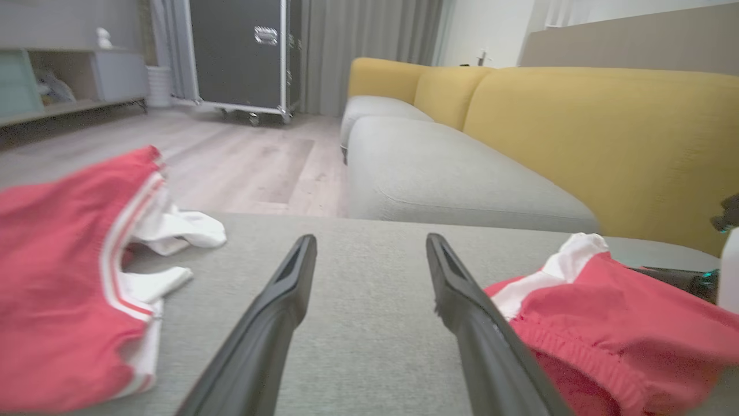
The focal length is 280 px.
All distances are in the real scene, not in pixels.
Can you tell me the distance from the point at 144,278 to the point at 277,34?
96.77 inches

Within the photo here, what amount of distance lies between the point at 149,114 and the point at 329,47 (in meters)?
1.964

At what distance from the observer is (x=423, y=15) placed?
3.131m

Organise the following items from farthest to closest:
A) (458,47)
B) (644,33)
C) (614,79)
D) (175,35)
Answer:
(175,35) > (458,47) > (644,33) > (614,79)

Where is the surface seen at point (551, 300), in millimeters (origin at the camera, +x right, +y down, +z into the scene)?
(120, 53, 184)

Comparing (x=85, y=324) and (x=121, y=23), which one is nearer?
(x=85, y=324)

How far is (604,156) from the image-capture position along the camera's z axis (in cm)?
70.8

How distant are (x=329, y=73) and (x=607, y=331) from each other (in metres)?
3.659

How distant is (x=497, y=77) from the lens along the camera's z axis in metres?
1.322

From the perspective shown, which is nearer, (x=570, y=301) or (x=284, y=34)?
(x=570, y=301)

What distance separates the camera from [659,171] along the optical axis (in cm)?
58.6

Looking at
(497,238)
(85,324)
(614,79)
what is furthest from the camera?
(614,79)

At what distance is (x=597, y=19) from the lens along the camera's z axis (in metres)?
1.409

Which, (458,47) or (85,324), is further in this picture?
(458,47)

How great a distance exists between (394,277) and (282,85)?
96.57 inches

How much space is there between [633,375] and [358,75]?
2.856 meters

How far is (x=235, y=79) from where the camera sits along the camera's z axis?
224.0 centimetres

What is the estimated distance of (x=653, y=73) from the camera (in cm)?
65.3

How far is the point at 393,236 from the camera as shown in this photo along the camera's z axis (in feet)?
1.193

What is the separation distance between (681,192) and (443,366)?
73.6 centimetres

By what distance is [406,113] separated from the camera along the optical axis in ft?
5.841

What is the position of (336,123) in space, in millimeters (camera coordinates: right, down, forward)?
(-360, -1033, 3002)

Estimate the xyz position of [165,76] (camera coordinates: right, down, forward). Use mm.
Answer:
(-1891, -1333, 2523)
